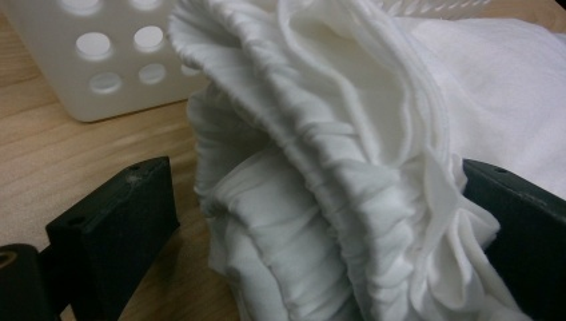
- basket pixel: column 100, row 60
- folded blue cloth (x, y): not in frame
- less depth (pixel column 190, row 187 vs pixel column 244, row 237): pixel column 244, row 237
